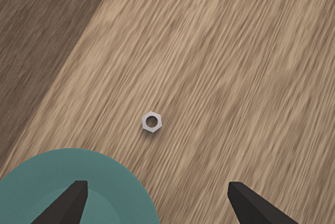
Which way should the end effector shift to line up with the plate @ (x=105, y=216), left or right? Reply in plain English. Left for the plate.
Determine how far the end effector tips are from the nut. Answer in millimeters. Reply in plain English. Estimated at 168 millimetres.
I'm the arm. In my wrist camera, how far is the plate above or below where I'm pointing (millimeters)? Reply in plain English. A correction of 125 millimetres down.
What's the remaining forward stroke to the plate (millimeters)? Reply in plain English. 121 millimetres in the pointing direction.
